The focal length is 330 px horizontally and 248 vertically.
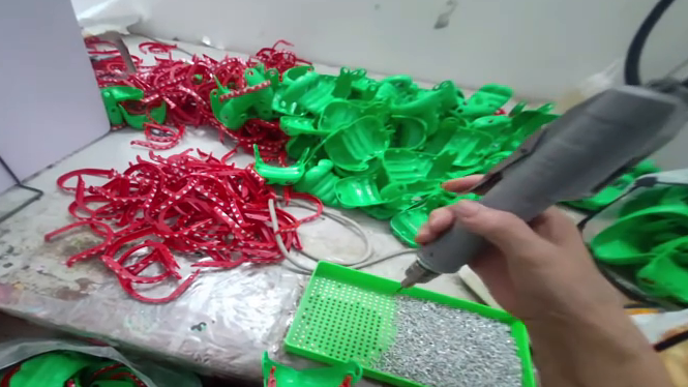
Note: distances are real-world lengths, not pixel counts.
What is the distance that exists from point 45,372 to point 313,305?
399mm

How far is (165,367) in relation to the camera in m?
0.358

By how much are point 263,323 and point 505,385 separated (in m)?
0.257

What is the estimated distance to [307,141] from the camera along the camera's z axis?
65.6 cm

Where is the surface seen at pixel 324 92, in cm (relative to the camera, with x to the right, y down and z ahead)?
(-4.6, -24.3, 70.4)

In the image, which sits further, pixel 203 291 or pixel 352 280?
pixel 352 280

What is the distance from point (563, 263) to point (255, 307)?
27.9 cm

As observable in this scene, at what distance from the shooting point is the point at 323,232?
0.508 metres

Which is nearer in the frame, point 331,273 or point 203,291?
point 203,291

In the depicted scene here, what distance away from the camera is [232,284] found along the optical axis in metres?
0.371

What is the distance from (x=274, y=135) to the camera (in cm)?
66.8

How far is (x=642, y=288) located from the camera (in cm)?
58.6

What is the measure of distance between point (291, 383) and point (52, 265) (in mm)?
340

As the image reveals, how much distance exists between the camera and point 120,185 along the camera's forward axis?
43.3 centimetres

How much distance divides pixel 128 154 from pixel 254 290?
41.3cm

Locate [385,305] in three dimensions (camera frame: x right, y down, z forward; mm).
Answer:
(54, 181, 403)

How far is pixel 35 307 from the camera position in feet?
0.842

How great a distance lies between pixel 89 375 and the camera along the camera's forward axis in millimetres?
331

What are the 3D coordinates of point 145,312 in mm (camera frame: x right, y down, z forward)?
(-216, 172, 297)

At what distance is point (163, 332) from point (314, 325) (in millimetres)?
172
